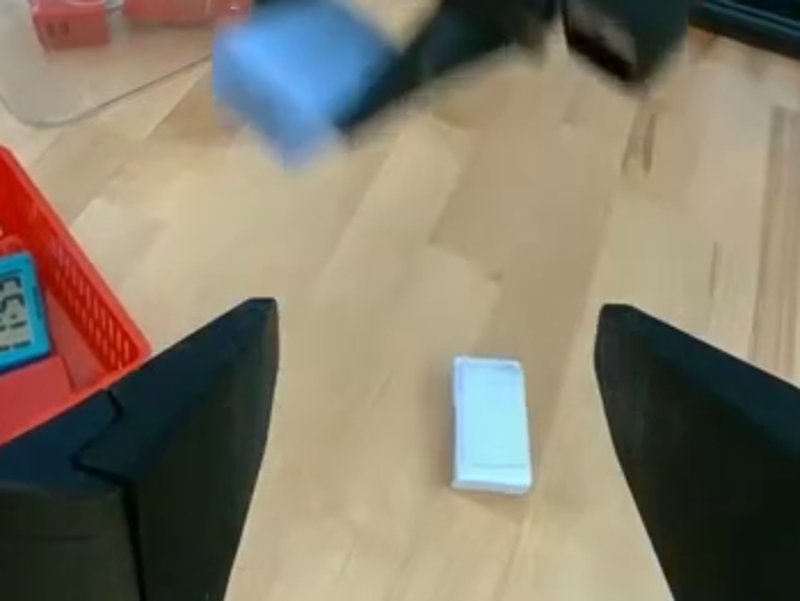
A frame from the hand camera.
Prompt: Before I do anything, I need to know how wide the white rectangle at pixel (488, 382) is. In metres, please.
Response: It measures about 0.034m.

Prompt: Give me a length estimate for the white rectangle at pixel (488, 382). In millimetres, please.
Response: Maybe 63mm.

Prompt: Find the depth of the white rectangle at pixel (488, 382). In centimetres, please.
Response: Close to 36.5cm.

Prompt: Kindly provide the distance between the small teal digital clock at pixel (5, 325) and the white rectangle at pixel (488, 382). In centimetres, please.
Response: They're about 23.7cm apart.

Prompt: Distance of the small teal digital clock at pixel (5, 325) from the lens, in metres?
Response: The depth is 0.357m.

